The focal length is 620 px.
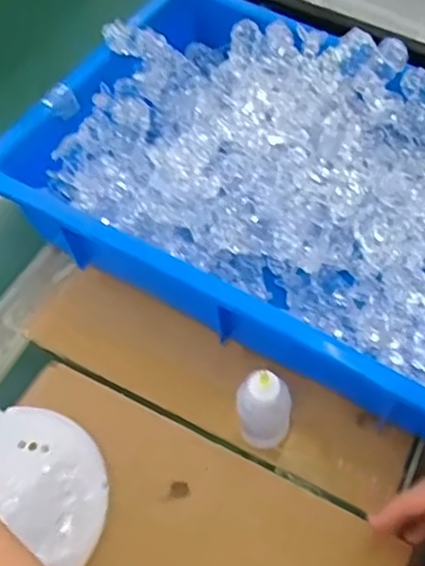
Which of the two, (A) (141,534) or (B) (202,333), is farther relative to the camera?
(B) (202,333)

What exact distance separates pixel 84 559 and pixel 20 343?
0.166 metres

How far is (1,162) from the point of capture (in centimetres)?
49.0

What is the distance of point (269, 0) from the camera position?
1.809 ft

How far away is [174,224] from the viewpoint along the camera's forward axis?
1.589 feet

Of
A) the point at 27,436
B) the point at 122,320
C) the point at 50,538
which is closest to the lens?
the point at 50,538

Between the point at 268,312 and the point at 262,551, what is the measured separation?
149 mm

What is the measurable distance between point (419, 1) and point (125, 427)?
559mm

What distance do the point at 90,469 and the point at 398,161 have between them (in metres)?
0.323

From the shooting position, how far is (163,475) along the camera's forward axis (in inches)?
17.30

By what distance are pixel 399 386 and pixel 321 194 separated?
0.508ft

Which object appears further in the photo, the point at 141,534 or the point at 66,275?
the point at 66,275

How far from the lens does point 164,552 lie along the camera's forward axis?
40.9 centimetres

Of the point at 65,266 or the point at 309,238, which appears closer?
the point at 309,238

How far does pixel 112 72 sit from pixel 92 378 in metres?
0.250

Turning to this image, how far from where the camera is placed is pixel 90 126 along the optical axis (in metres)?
0.510

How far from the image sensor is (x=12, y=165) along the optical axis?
493 mm

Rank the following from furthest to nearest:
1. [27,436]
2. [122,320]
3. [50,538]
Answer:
[122,320] → [27,436] → [50,538]

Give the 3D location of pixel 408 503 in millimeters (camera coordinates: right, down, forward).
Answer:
(115, 129, 360)

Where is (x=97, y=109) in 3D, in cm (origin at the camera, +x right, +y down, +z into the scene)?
(-9.2, -14.1, 51.5)

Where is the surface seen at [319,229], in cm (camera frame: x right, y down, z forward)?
(8.2, -4.1, 46.5)

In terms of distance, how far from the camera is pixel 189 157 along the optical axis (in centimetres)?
47.8

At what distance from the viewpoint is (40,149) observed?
49.8cm
